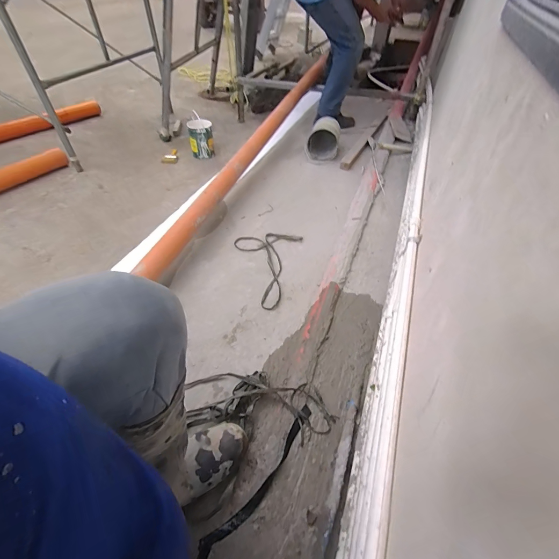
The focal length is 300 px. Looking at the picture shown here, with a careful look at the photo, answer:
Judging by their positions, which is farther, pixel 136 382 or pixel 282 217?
pixel 282 217

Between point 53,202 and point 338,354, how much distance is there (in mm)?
1870

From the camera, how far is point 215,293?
1059 millimetres

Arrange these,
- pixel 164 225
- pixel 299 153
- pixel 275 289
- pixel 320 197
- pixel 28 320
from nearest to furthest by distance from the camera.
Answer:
pixel 28 320 → pixel 275 289 → pixel 164 225 → pixel 320 197 → pixel 299 153

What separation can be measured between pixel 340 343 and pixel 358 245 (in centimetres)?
47.0

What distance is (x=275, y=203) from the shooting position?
4.812 feet

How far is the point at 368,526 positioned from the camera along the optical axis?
410 millimetres

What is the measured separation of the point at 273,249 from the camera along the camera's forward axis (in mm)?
1226

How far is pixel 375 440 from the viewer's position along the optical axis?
511 mm

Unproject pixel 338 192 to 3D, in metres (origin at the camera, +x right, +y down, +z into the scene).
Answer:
(0.291, -0.430, 1.506)

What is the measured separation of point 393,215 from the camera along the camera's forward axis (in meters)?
1.398

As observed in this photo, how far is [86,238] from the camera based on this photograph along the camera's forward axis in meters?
1.620

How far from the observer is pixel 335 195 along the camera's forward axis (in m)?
1.485

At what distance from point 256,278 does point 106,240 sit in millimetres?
1047

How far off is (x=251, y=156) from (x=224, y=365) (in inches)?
42.23

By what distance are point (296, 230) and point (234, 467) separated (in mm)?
923

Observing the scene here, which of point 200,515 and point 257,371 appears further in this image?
point 257,371

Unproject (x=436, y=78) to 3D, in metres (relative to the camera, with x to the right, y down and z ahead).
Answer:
(0.985, -1.260, 1.929)

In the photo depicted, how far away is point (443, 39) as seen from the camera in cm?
195.8

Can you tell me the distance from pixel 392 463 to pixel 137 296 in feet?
1.406

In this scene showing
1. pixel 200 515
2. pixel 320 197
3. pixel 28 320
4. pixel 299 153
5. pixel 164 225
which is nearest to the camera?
pixel 28 320

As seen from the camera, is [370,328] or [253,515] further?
[370,328]

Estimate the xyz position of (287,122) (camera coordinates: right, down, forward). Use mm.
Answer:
(64, -1287, 2511)
